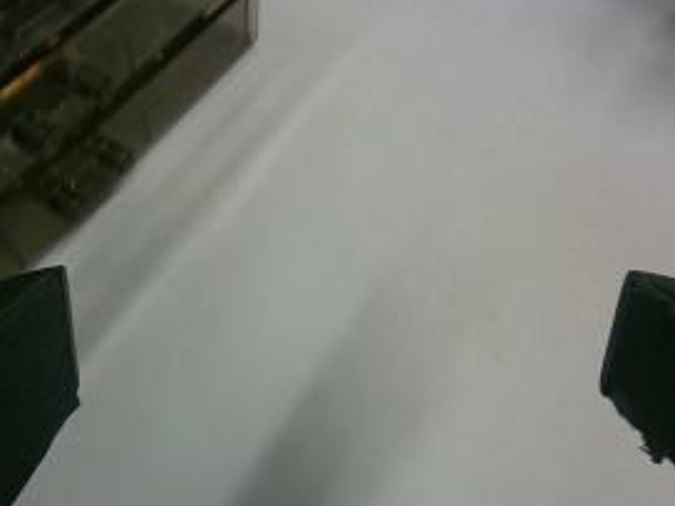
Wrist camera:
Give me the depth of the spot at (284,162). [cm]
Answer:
~22.9 cm
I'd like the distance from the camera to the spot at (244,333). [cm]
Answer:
~18.8 cm
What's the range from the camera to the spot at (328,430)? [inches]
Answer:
~7.0 in
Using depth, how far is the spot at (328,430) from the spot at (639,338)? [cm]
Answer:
~11.3 cm
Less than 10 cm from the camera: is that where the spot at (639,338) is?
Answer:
Yes
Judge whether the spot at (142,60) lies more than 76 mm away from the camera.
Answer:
Yes
